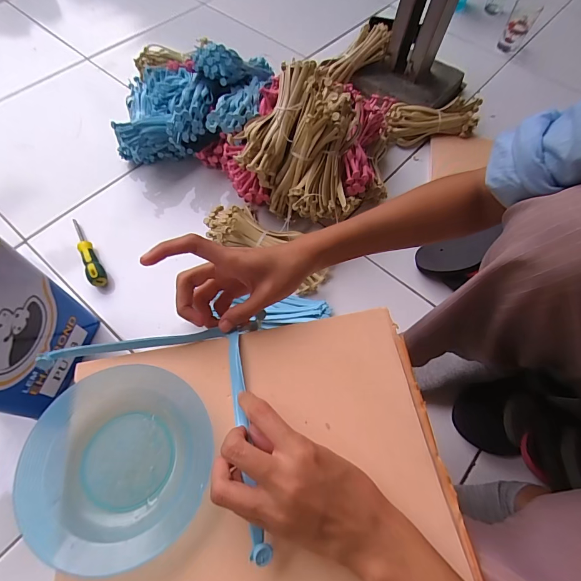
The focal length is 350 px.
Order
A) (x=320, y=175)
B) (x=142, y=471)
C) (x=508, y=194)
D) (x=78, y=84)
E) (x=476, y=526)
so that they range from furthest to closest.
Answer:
1. (x=78, y=84)
2. (x=320, y=175)
3. (x=476, y=526)
4. (x=508, y=194)
5. (x=142, y=471)

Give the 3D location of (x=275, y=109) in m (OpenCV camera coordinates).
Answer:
(-0.025, -0.295, 0.571)

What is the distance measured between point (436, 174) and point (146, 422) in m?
0.725

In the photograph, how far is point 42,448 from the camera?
0.826 feet

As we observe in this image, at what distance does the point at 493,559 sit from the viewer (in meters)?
0.251

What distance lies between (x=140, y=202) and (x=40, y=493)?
2.080 feet

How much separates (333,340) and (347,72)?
28.57 inches

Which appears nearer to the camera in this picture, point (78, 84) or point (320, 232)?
point (320, 232)

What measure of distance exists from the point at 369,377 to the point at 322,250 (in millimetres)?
120

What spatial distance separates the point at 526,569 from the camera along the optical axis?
236 mm

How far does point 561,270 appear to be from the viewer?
8.96 inches

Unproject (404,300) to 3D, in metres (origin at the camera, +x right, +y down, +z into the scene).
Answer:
(0.201, 0.017, 0.619)

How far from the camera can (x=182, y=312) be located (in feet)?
0.968

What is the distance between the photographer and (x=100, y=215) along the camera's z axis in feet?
2.229

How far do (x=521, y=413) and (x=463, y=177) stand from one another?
1.140ft

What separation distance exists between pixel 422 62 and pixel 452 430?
0.766 metres

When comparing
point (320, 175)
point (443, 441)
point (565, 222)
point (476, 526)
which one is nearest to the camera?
point (565, 222)

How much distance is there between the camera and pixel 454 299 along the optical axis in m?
0.310

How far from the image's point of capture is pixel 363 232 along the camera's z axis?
33.6cm

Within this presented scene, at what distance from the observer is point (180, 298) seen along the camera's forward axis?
295 mm

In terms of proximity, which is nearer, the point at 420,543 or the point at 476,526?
the point at 420,543

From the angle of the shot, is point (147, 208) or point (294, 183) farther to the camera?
point (147, 208)

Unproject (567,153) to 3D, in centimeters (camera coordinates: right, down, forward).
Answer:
(19.1, -9.5, 24.2)
